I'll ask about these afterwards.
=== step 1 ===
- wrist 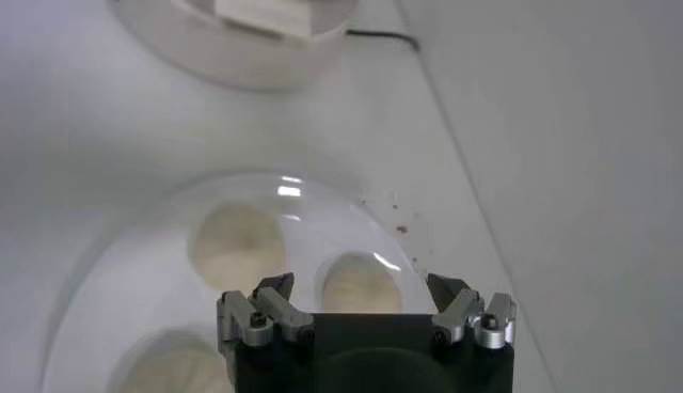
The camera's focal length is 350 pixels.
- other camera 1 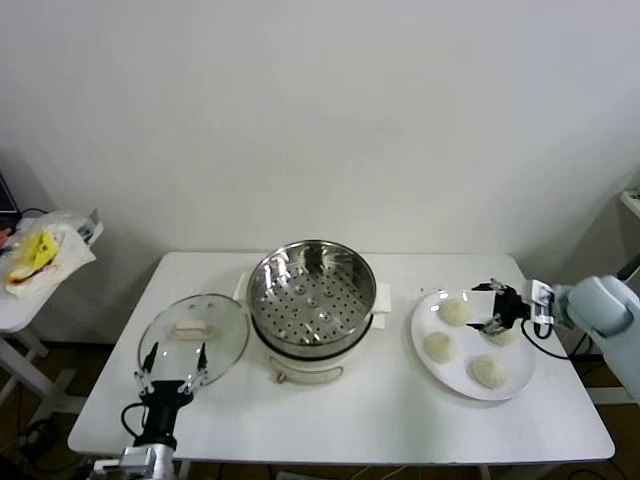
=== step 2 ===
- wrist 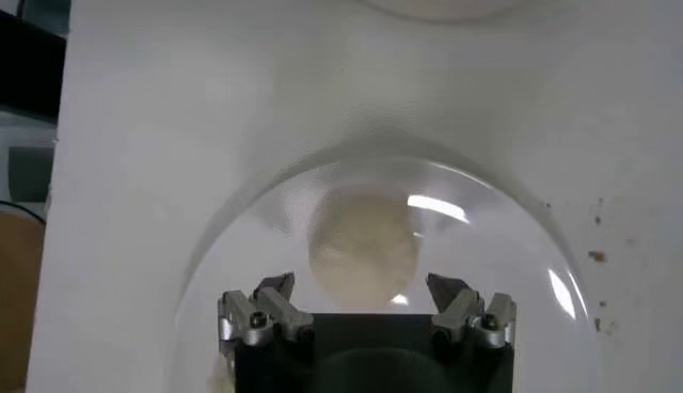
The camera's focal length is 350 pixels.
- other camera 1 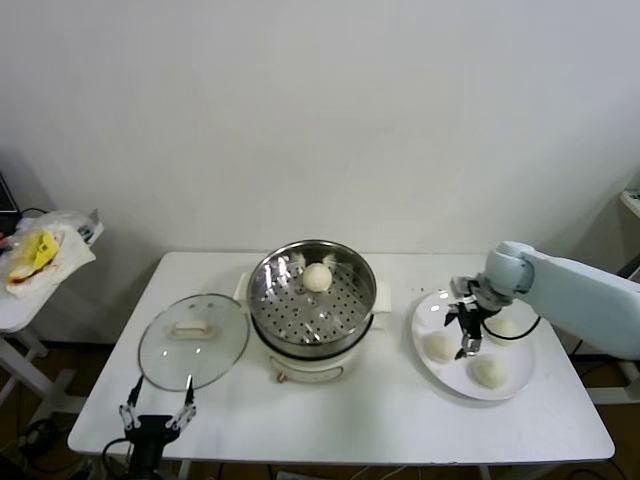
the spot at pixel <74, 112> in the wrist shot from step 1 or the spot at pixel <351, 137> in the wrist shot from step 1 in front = The spot at pixel <74, 112> in the wrist shot from step 1
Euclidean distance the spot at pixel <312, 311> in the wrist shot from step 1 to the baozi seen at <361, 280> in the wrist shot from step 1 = 6.0 cm
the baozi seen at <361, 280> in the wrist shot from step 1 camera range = 35.6 cm
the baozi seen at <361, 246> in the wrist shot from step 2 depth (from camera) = 27.0 cm
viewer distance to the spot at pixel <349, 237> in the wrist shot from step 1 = 36.6 cm
